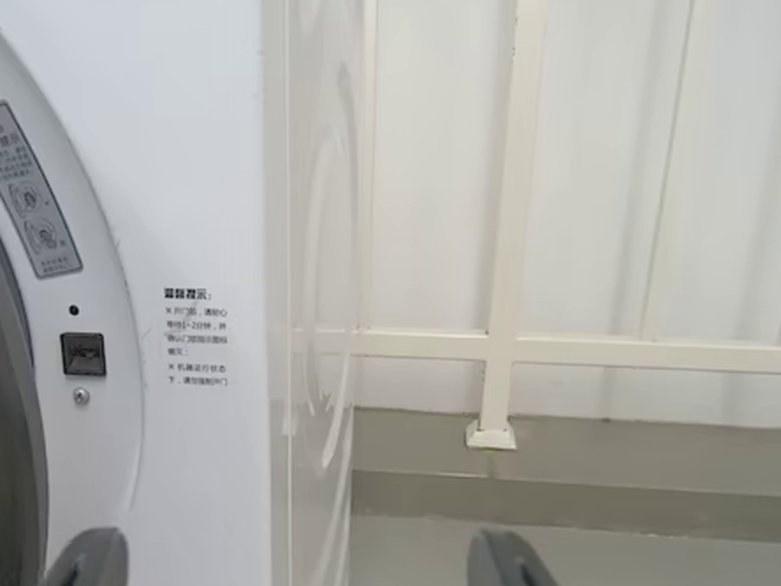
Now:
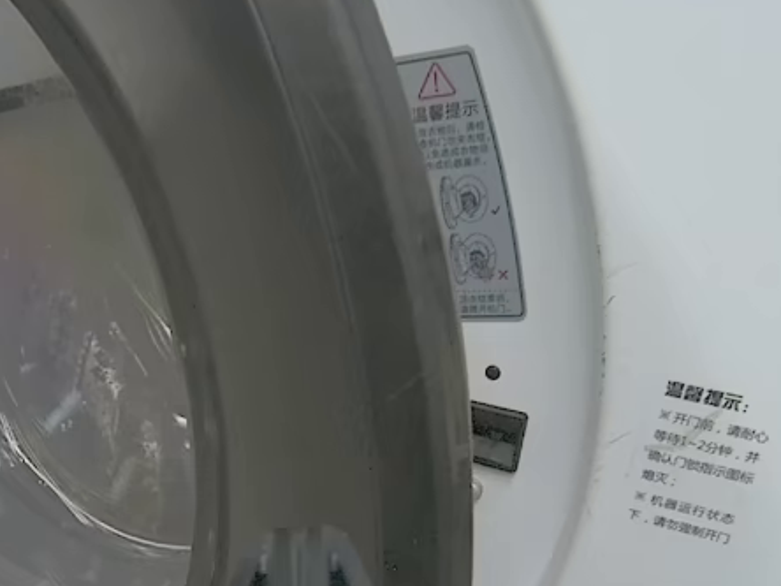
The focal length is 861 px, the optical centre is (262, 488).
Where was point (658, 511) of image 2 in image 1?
[184, 373]
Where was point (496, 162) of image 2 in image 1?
[39, 171]
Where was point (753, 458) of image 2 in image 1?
[223, 327]
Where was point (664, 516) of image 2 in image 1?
[187, 376]
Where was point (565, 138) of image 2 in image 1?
[69, 148]
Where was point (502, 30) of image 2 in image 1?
[18, 87]
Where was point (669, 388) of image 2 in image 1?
[165, 293]
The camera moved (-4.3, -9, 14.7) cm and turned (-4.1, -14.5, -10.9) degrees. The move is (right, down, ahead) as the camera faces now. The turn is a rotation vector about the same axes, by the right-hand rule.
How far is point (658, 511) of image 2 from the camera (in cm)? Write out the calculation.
Match in image 1: (184, 373)
Lens distortion: small
Corrected for the turn = (184, 373) rotated by (4.1, 14.5, 10.9) degrees = (432, 316)
Parallax in x = 432 - 658 = -226 px
Pixels from centre = 432 - 262 = 170 px
Depth = (focal length * move right - pixels from centre * move ahead) / parallax = (861 * (-4.3) - 170 * 14.7) / (-226) = (-3702.3 - 2499) / (-226) = -6201.3 / (-226) = 27.4 cm
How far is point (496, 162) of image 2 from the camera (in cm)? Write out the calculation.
Match in image 1: (39, 171)
Lens distortion: small
Corrected for the turn = (39, 171) rotated by (4.1, 14.5, 10.9) degrees = (327, 91)
Parallax in x = 327 - 496 = -169 px
Pixels from centre = 327 - 262 = 65 px
Depth = (focal length * move right - pixels from centre * move ahead) / parallax = (861 * (-4.3) - 65 * 14.7) / (-169) = (-3702.3 - 955.5) / (-169) = -4657.8 / (-169) = 27.6 cm
